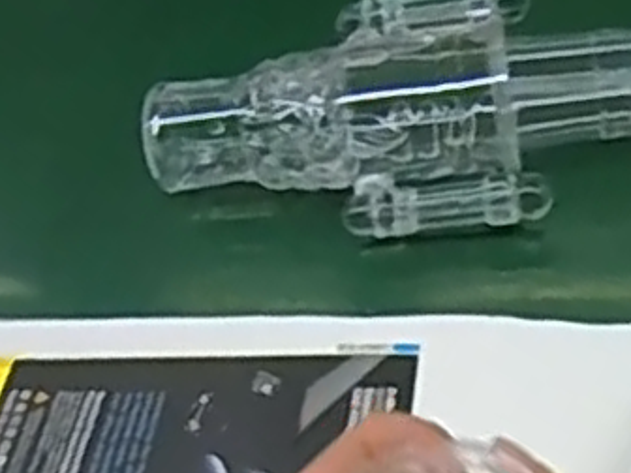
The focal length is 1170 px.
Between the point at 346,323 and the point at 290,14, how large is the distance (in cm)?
34.0

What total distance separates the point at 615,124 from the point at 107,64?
15.14 inches

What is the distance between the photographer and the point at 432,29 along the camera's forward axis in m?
0.58

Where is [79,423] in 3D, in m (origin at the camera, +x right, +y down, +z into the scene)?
(-0.098, 0.078, 0.518)

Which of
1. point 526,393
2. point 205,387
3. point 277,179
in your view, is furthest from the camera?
point 277,179

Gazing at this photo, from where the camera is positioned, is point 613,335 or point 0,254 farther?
point 0,254

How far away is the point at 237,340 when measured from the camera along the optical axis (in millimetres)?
525

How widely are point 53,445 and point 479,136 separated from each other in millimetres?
234

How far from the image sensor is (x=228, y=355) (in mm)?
523

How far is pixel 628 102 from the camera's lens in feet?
1.81

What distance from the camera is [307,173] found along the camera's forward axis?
1.870ft

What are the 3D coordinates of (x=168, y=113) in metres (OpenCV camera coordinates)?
(-0.070, -0.060, 0.574)

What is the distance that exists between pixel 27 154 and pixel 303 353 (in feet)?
1.21

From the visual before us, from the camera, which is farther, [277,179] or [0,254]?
[0,254]

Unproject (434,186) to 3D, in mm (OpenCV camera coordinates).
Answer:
(57, -24, 554)

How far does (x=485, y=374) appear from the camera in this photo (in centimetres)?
47.1

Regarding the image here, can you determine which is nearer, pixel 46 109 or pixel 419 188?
pixel 419 188

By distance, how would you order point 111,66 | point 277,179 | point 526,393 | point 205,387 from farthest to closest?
point 111,66, point 277,179, point 205,387, point 526,393

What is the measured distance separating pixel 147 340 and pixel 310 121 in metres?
0.12

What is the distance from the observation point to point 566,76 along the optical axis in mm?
559

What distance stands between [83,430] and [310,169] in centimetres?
15.7

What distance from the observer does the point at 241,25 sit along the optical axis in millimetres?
801

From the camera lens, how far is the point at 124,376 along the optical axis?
0.53 meters
